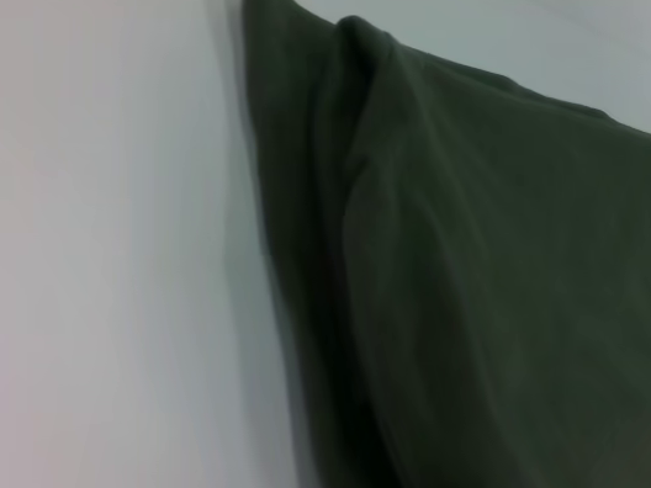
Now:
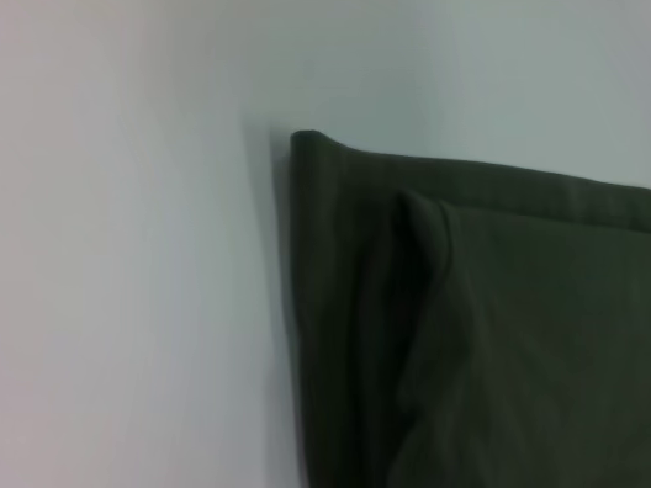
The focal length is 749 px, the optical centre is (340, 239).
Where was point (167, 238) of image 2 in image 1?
[173, 412]
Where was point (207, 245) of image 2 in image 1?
[220, 420]
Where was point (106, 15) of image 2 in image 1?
[112, 172]
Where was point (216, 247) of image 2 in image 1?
[229, 421]
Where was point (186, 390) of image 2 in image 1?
out of view
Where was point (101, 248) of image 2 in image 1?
[96, 426]
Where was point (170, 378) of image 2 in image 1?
out of view
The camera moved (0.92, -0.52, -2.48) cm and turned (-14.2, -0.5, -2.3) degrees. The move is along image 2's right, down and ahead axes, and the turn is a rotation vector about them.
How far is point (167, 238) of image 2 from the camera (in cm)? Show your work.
In image 1: (173, 412)
Lens distortion: small
With the camera's turn undone = (173, 412) rotated by (14.2, 0.5, 2.3) degrees = (181, 217)
Shift in y = 217 − 238 = -21 px
Pixels from centre = 217 − 239 = -22 px
Depth = (focal length × move down − pixels from centre × move ahead) / shift = (749 × (-0.52) − (-22) × (-2.48)) / (-21) = (-389.48 − 54.56) / (-21) = -444.04 / (-21) = 21.1 cm
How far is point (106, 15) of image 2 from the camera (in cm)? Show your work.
In image 1: (112, 172)
Lens distortion: small
With the camera's turn undone = (112, 172) rotated by (14.2, 0.5, 2.3) degrees = (113, -33)
Shift in y = -33 − 15 = -48 px
Pixels from centre = -33 − 239 = -272 px
Depth = (focal length × move down − pixels from centre × move ahead) / shift = (749 × (-0.52) − (-272) × (-2.48)) / (-48) = (-389.48 − 674.56) / (-48) = -1064.04 / (-48) = 22.2 cm
